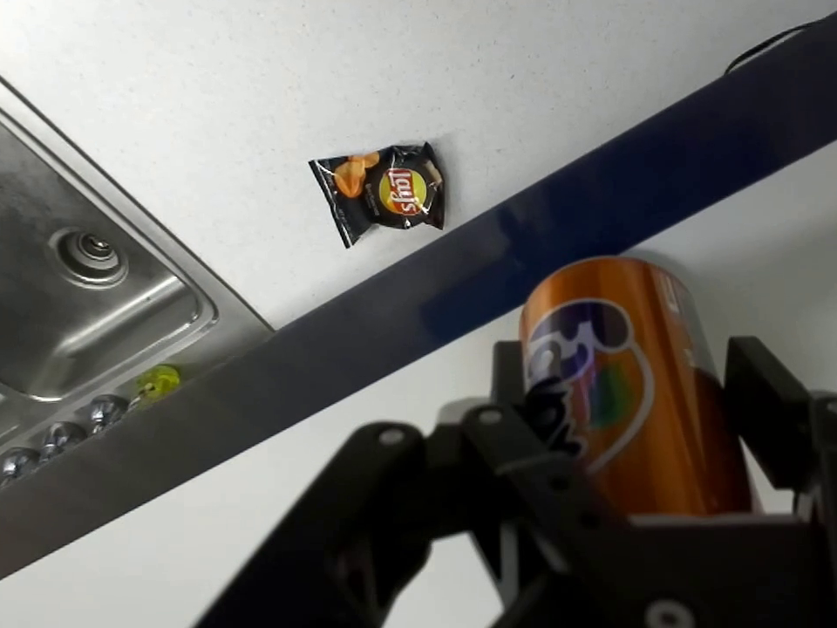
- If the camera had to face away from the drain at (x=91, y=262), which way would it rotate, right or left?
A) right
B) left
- A)
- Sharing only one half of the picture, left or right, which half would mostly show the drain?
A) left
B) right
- A)
